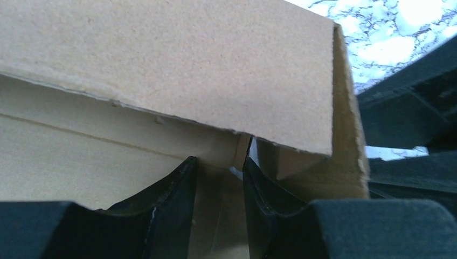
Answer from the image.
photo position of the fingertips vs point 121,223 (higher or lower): Higher.
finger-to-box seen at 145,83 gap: 9 cm.
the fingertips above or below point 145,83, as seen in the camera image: Below.
